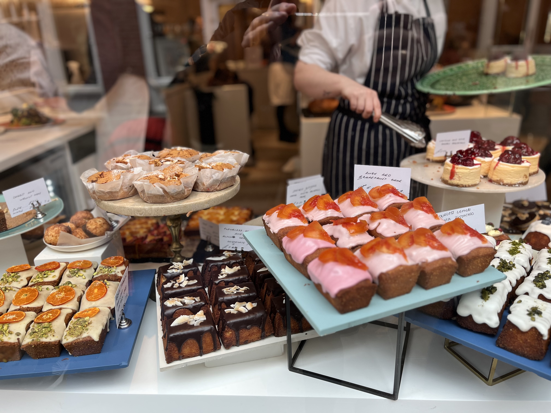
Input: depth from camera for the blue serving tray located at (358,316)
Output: ~60.5 cm
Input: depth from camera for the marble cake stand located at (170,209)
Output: ~78.8 cm
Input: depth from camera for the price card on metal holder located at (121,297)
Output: ~77.1 cm
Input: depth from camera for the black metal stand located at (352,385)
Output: ~71.0 cm
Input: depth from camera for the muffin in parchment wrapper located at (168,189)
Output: ~79.4 cm
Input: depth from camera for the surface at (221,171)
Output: ~84.2 cm
